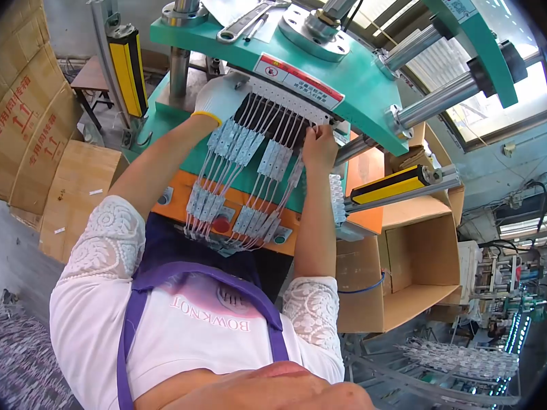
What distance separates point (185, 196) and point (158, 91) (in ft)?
0.945

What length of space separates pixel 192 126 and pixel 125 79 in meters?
0.154

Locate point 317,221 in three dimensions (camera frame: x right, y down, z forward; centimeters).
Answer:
(8.7, 3.2, 41.0)

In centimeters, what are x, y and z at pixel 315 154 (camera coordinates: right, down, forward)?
(8.8, -10.5, 42.4)

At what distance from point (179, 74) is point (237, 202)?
0.312 metres

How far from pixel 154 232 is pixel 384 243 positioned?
3.920 ft

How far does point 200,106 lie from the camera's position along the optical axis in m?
0.348

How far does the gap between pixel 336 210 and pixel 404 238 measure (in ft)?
3.226

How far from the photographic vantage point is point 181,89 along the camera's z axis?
379 millimetres

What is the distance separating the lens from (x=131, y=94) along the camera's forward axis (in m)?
0.247

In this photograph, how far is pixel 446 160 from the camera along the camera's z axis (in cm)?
109.8

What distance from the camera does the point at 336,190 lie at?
0.489 metres

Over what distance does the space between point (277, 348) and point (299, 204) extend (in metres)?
0.339

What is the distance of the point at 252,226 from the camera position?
49.9 cm

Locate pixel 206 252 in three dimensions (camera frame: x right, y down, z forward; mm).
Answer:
(-203, 146, 611)

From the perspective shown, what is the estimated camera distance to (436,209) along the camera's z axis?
0.852 metres

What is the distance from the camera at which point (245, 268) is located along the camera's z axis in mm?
584

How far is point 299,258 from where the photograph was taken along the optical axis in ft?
1.372
